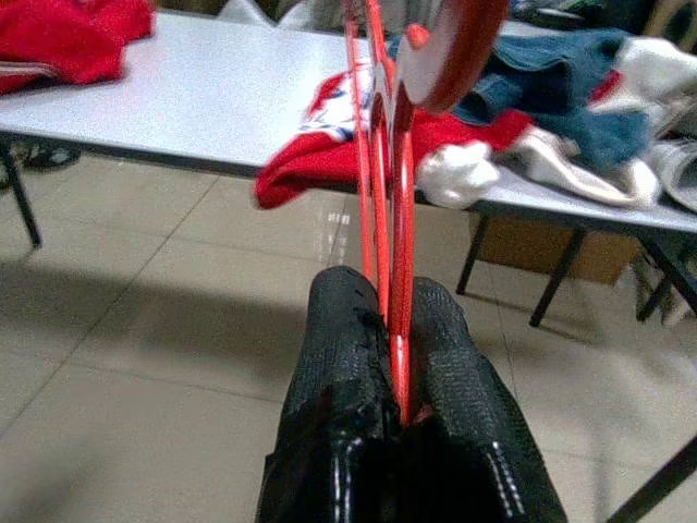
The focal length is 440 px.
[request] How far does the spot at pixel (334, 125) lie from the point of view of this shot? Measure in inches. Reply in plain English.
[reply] Relative to the camera, the spot at pixel (334, 125) sits at a depth of 17.3 inches.
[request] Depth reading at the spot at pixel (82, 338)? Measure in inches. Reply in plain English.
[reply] As far as I can tell, the spot at pixel (82, 338) is 42.4 inches from the camera.
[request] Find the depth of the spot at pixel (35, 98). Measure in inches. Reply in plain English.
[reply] The camera sees the spot at pixel (35, 98) at a depth of 19.6 inches.
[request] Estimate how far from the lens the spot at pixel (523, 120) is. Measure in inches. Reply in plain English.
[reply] The estimated depth of the spot at pixel (523, 120) from the camera is 16.9 inches.
